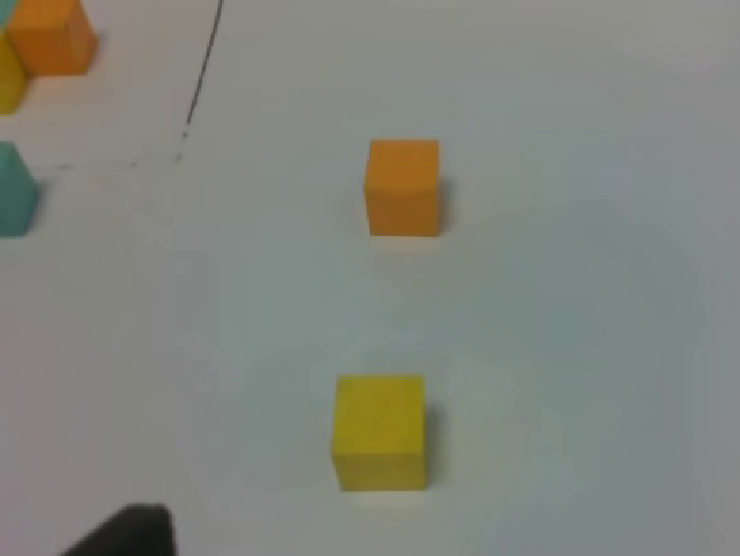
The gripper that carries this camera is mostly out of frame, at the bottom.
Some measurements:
<question>what sideways move puts the gripper in line with the orange cube at column 403, row 186? [mm]</question>
<answer>10 millimeters left</answer>
<question>sideways offset the teal cube at column 12, row 189 vs gripper
[mm]</question>
<answer>220 millimeters left</answer>
<question>Test item: indicate whether the yellow cube at column 381, row 430 is located left or right of the gripper.</question>
<answer>Left</answer>
